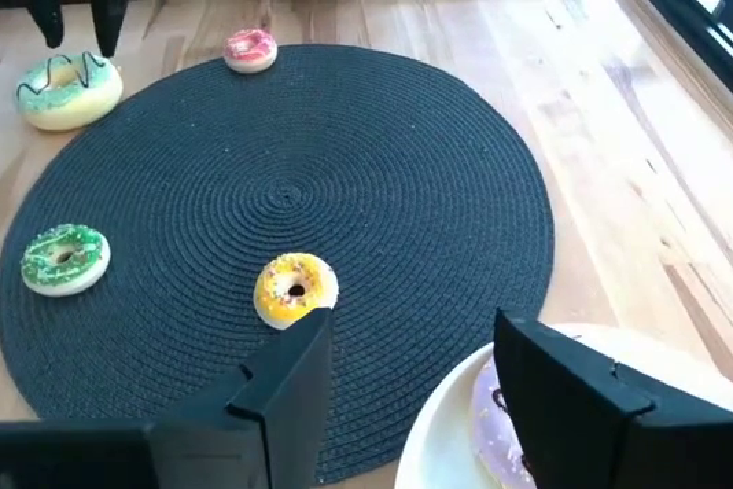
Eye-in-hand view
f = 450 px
Suppose a hand presses on the camera-view right side of the tiny yellow donut at x=295, y=286 and shoves it sideways; will the tiny yellow donut at x=295, y=286 go away from the gripper or toward the gripper?

away from the gripper

For a person facing the camera, which one is on their right, the tiny green sprinkled donut at x=67, y=256 or the tiny yellow donut at x=295, y=286?

the tiny green sprinkled donut

